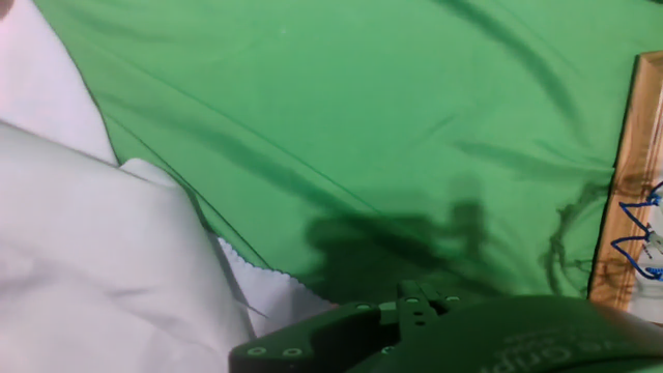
camera depth of the spot at (121, 194) (millimetres) = 283
camera depth of the spot at (532, 124) (millimetres) = 374
camera depth of the spot at (256, 153) (millimetres) = 361
camera depth of the spot at (172, 306) (millimetres) = 285
camera depth of the spot at (265, 39) (millimetres) = 351
camera depth of the spot at (429, 185) (millimetres) = 374
